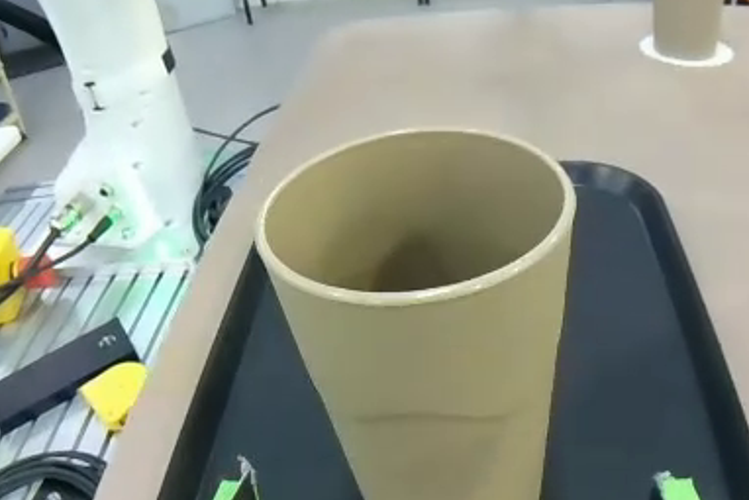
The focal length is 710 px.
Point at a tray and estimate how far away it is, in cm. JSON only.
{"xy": [646, 402], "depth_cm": 32.9}
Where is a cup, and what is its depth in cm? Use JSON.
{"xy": [414, 250], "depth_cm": 24.3}
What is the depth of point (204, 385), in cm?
34.7
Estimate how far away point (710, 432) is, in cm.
31.0
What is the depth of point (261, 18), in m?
3.61
